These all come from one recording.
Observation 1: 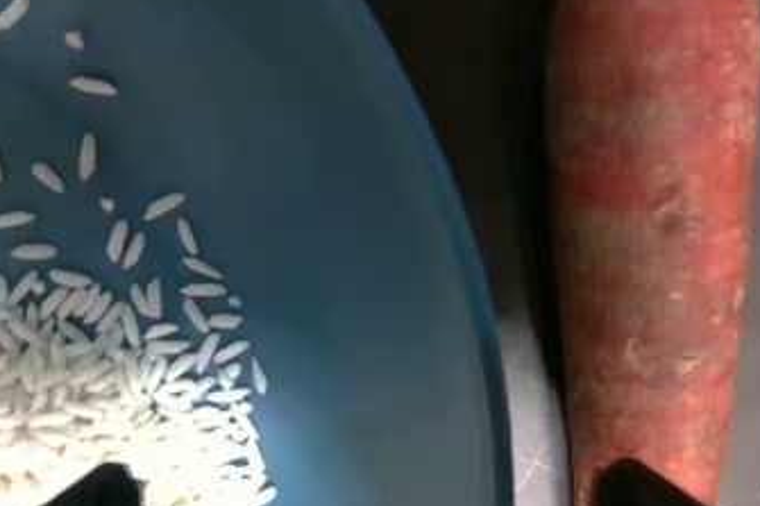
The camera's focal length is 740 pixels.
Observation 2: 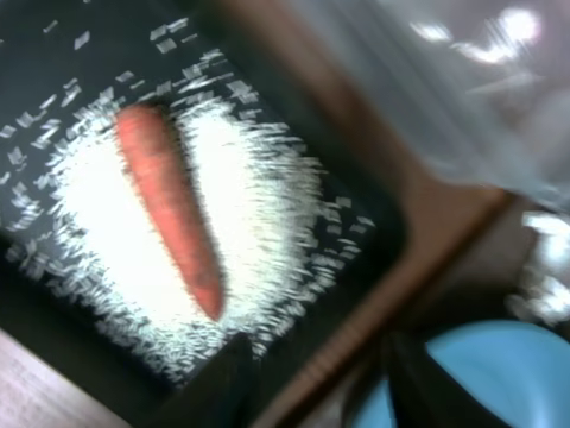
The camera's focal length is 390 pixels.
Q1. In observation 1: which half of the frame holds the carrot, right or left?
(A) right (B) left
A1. (A)

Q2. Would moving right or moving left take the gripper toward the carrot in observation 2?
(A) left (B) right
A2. (A)

